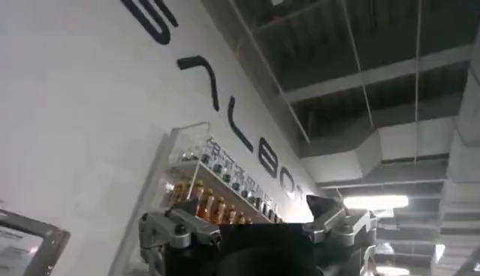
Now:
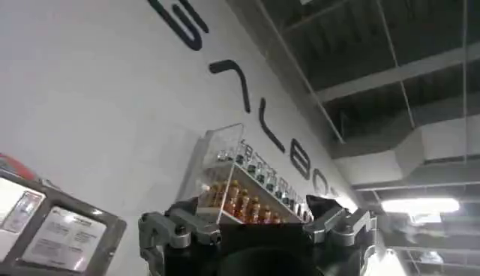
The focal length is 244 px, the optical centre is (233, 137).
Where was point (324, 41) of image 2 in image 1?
[294, 43]
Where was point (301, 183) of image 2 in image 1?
[269, 181]
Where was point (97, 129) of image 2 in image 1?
[48, 125]
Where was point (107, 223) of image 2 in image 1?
[44, 235]
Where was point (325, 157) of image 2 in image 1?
[293, 156]
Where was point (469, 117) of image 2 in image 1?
[419, 122]
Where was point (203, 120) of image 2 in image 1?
[169, 117]
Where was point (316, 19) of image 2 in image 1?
[287, 20]
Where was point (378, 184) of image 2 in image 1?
[340, 183]
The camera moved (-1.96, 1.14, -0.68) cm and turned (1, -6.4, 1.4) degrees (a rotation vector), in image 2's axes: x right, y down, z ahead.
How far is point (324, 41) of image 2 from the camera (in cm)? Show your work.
Same point in image 1: (294, 43)
Lens distortion: small
Corrected for the turn = (294, 43) rotated by (-1, 6.4, -1.4) degrees = (321, 43)
Disparity in x = 321 - 324 = -3 px, too small to triangulate
Estimated depth ≈ 134.9 cm
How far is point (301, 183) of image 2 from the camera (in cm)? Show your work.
Same point in image 1: (269, 181)
Lens distortion: small
Corrected for the turn = (269, 181) rotated by (-1, 6.4, -1.4) degrees = (299, 185)
Disparity in x = 299 - 301 = -2 px, too small to triangulate
Estimated depth ≈ 118.0 cm
